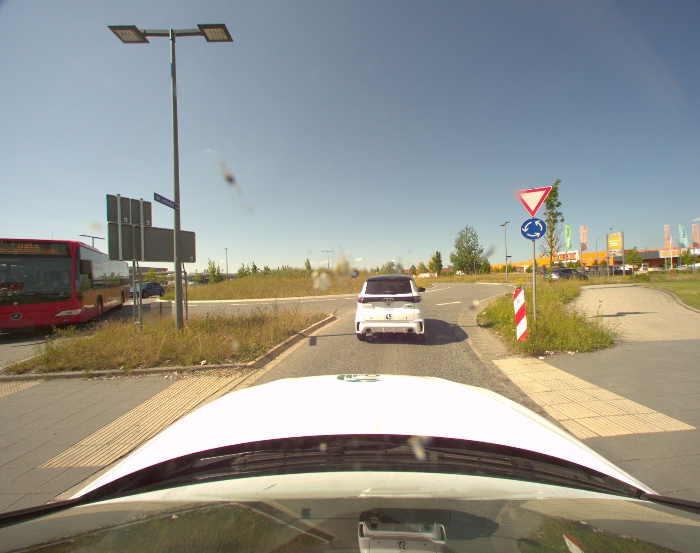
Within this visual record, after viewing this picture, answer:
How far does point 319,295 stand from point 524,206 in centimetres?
1191

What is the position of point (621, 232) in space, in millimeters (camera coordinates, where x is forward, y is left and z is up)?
(41038, -41695, 6533)

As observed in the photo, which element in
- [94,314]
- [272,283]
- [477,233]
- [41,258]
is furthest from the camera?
[477,233]

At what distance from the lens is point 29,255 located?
7.96 metres

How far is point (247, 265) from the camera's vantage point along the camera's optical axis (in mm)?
73859

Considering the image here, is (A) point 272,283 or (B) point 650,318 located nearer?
(B) point 650,318

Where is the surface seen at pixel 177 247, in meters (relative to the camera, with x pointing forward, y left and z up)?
(7.30, 4.94, 0.76)

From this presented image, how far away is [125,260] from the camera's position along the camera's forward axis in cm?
637

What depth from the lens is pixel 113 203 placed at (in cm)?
626

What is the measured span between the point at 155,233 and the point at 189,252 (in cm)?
90

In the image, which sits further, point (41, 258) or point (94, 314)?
point (94, 314)

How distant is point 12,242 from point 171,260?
514 centimetres

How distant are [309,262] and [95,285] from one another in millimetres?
17721

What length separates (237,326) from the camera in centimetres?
614

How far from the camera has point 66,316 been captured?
822 centimetres

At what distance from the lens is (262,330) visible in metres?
6.25

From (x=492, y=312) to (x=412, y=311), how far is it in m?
3.73

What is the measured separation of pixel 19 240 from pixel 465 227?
5754 centimetres

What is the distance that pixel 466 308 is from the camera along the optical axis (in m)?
9.82

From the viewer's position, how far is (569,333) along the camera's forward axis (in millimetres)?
4990

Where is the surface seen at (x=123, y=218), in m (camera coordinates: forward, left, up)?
(6.39, 5.65, 1.37)

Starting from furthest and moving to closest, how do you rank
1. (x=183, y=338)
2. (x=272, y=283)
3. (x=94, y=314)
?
1. (x=272, y=283)
2. (x=94, y=314)
3. (x=183, y=338)
